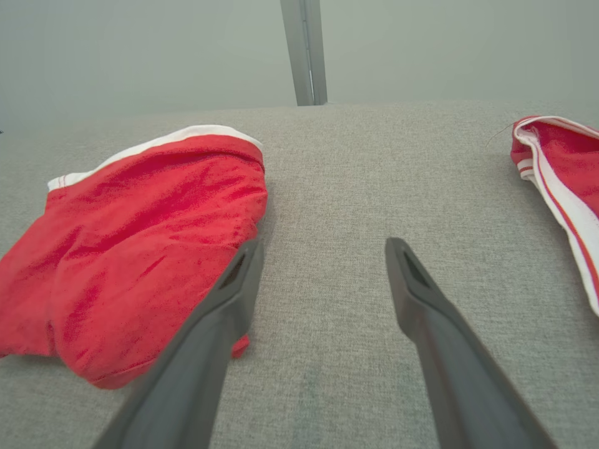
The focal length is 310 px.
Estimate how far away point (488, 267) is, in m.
0.185
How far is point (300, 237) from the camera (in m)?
0.217
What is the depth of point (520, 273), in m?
0.181
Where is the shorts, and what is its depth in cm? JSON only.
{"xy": [126, 249], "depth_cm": 17.1}
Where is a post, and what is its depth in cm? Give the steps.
Pixel: (304, 50)
Endpoints: (289, 53), (323, 50)
Apparent size = √((323 − 289)² + (53 − 50)²) = 34 px
Physical size ≈ 7.2 cm
Distance = focal length × physical size ÷ apparent size = 310 × 7.2 ÷ 34 = 65.6 cm
